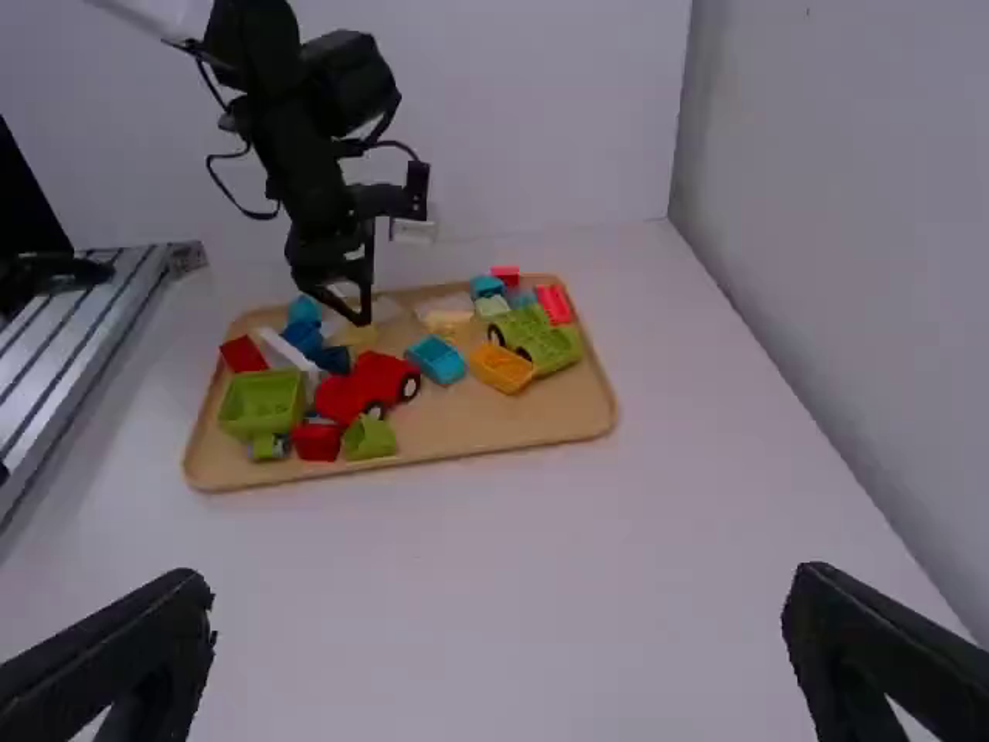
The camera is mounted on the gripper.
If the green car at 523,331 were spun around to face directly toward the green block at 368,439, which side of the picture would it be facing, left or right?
Left.

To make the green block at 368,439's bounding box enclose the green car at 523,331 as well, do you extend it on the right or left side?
Right.

